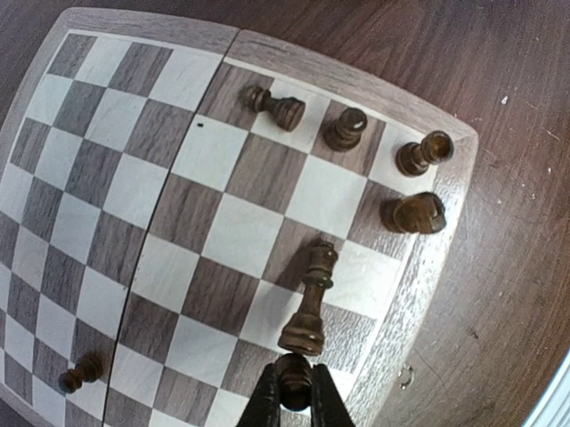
What's the camera depth reading for point (256, 322)? No need to be exact.

13 cm

Quick one: depth of point (411, 94)? No need to be exact.

14 cm

What distance is point (186, 71) from the camera at? No need to be exact.

13 cm

Estimate depth: point (410, 376). No need to be exact.

16 cm

How far apart are point (443, 176) and point (411, 94) in real space, point to point? No need to be exact.

5 cm

How far does point (68, 364) lie from the point of view of this shot? No need to be exact.

13 cm

How far is point (410, 376) away from point (68, 364)? No need to be exact.

21 cm

